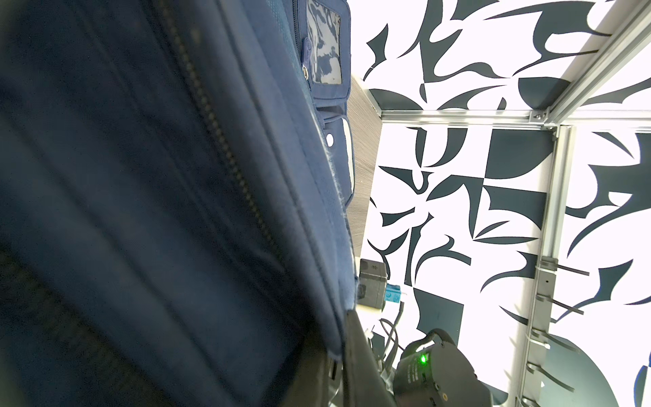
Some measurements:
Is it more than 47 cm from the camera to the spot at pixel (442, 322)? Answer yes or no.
yes
